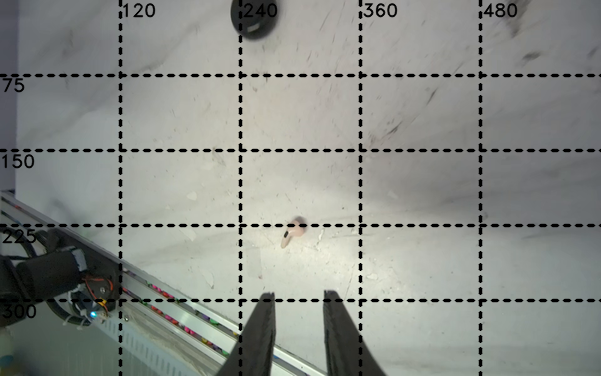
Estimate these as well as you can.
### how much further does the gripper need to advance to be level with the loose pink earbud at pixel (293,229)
0.104m

